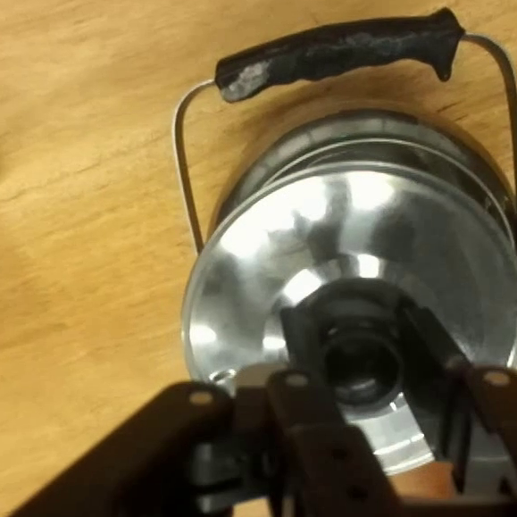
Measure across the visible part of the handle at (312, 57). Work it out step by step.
Physical size: about 7.3 cm
Edge pixels: (216, 67), (458, 43)
Size in the image = sqrt((458 - 216)^2 + (67 - 43)^2) = 243 px
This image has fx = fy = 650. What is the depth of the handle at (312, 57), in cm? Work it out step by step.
Depth = focal length * physical size / size in the image = 650 * 7.3 / 243 = 19.5 cm
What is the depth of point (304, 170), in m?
0.169
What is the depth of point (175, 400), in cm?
11.7
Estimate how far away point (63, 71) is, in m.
0.270
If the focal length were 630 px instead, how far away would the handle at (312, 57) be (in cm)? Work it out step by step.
Depth = focal length * physical size / size in the image = 630 * 7.3 / 243 = 18.9 cm
